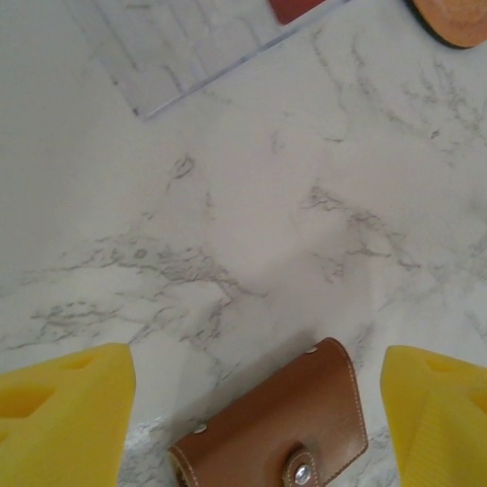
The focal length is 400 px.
**In the image, to point at the brown leather wallet @ (294,430), up or down for the end effector?**
down

**If the gripper moves 11 cm in the direction it points, is it still short of the brown leather wallet @ (294,430), or not?**
no

**Is the brown leather wallet @ (294,430) to your left, gripper-wise?**
no

